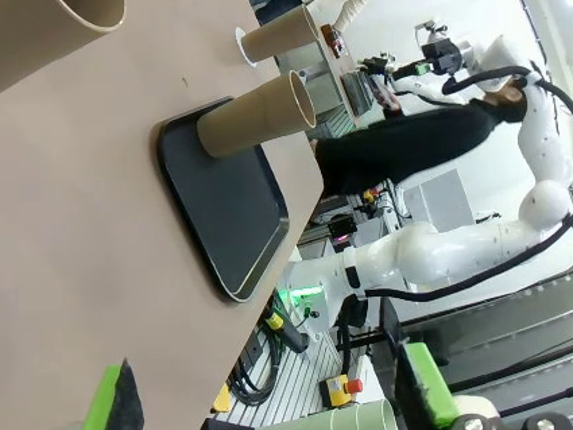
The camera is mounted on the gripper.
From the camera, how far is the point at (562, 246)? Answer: around 3407 millimeters
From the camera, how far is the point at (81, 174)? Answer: around 438 millimeters
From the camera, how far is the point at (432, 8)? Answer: around 3038 millimeters
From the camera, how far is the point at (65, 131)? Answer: around 429 millimeters
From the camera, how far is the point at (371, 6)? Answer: around 3066 millimeters
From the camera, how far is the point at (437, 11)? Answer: around 3044 millimeters
